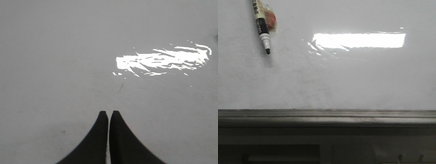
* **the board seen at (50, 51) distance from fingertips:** 15.3 centimetres.
